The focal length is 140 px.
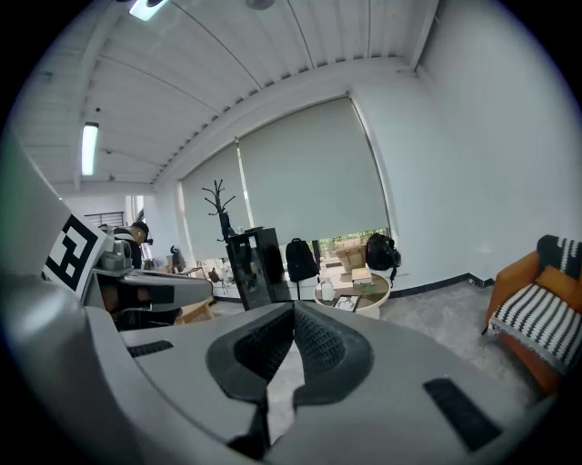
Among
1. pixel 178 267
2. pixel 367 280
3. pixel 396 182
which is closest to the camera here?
pixel 367 280

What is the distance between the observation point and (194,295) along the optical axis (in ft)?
0.425

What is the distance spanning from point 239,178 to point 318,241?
5.263 feet

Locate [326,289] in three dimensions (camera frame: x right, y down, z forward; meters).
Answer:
(0.249, 0.412, 0.976)

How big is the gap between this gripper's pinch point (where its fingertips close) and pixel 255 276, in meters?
1.413

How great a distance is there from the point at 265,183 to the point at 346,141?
1.275 metres

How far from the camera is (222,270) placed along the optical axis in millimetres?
2217

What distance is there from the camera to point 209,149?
212.5 cm

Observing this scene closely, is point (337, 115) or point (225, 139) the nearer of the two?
point (337, 115)

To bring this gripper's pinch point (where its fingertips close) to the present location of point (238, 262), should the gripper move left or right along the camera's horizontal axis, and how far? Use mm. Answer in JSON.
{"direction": "left", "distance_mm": 593}

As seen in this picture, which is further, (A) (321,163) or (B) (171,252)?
(B) (171,252)

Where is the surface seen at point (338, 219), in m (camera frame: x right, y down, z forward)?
(0.580, -0.189, 1.679)

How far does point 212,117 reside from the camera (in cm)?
173.2

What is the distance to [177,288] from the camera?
0.112m

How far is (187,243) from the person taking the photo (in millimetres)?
2689

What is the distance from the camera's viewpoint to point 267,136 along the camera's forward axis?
1847 millimetres

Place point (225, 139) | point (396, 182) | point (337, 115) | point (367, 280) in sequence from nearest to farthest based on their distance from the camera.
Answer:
point (367, 280) → point (396, 182) → point (337, 115) → point (225, 139)

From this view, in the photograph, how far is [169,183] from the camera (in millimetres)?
2563

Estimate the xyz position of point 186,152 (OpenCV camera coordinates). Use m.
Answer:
(-2.109, -1.643, 2.106)

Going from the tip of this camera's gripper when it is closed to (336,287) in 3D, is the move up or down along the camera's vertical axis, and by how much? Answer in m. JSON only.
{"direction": "down", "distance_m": 0.425}

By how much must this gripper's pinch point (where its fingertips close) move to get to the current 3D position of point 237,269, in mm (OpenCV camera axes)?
(-617, 345, 1373)

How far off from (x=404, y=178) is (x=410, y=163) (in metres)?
0.204

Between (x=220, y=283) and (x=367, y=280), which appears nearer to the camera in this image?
(x=367, y=280)

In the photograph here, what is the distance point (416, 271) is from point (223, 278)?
2.841 m

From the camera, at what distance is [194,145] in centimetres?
202.0

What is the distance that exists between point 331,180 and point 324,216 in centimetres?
47.7

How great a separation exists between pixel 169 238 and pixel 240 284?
106.41 inches
